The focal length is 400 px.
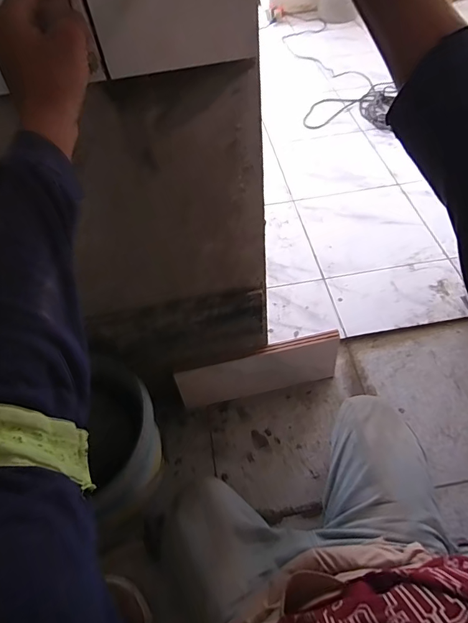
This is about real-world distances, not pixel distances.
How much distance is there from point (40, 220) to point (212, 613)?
569mm

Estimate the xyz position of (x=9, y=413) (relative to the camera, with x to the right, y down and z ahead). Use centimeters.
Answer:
(-14.8, 6.7, 26.3)

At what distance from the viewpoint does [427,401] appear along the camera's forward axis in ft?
3.212

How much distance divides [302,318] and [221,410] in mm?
347

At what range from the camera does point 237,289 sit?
744 mm

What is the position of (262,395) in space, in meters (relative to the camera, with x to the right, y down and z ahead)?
(0.074, 0.219, 1.042)

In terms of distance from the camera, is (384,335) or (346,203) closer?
(384,335)

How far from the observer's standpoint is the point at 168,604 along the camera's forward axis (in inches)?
30.00

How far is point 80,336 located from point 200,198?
1.093 ft

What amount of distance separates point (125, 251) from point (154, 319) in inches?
6.52

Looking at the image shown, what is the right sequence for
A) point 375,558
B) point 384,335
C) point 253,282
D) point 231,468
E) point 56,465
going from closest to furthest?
point 56,465 → point 375,558 → point 253,282 → point 231,468 → point 384,335

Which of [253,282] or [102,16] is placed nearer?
[102,16]

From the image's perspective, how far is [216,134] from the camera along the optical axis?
1.704 ft

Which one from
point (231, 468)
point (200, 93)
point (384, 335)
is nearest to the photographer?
point (200, 93)

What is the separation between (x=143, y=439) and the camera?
2.283 feet

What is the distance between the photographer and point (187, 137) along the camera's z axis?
515 mm

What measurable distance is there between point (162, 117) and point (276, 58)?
2.168 metres

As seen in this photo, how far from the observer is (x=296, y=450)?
94.4 centimetres

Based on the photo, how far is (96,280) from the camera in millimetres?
662

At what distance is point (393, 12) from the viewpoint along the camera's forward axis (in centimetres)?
30.4

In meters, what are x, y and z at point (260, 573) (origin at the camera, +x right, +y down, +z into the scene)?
(0.041, 0.401, 0.608)

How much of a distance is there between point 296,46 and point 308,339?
7.119 feet

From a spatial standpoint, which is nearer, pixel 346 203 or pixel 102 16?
pixel 102 16
